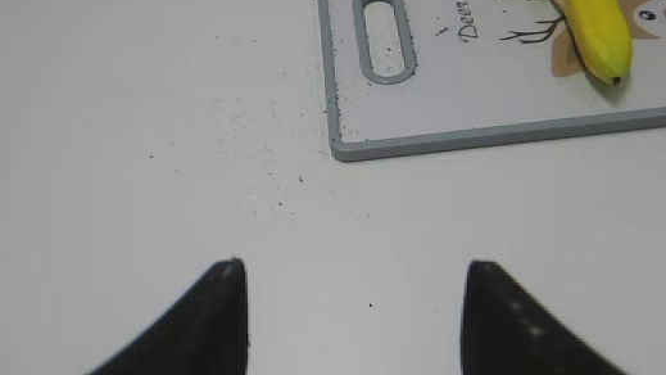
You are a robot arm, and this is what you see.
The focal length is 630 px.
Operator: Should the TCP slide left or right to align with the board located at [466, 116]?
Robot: right
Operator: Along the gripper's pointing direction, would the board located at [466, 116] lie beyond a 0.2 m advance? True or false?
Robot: true
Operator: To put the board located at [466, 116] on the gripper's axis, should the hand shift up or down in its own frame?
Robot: down
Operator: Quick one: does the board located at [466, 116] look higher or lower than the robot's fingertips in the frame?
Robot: higher
